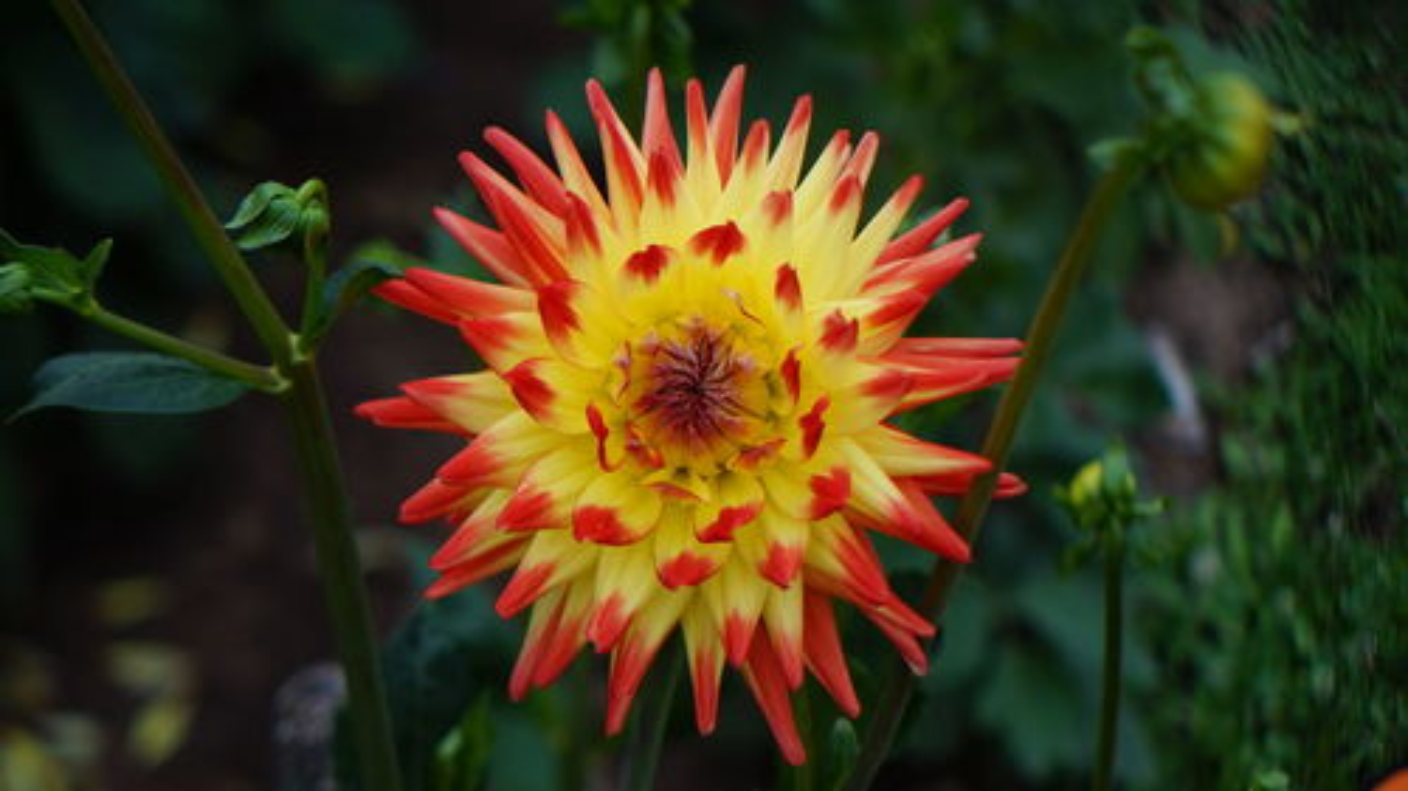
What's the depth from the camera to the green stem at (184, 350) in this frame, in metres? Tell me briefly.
Its depth is about 0.526 m.
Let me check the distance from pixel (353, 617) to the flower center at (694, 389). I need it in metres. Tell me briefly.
The distance is about 0.083 m.
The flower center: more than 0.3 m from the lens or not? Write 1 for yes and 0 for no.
1
